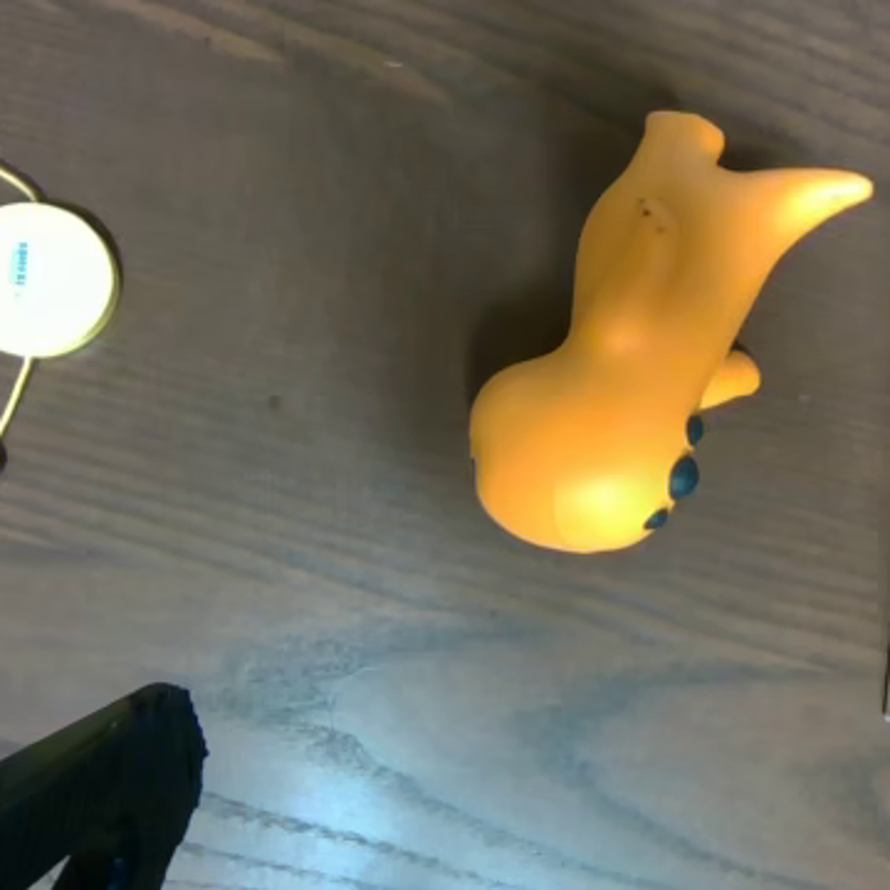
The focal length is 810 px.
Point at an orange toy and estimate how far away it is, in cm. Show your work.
Position in the image: (587, 421)
Opposite edges: (527, 539), (750, 174)
Span in the image = √((750 − 527)² + (539 − 174)²) = 428 px
Actual span ≈ 12.8 cm
Distance = focal length × actual span / span in the image = 810 × 12.8 / 428 = 24.2 cm
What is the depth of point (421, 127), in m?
0.289
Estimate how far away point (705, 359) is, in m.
0.236
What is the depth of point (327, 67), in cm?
28.7
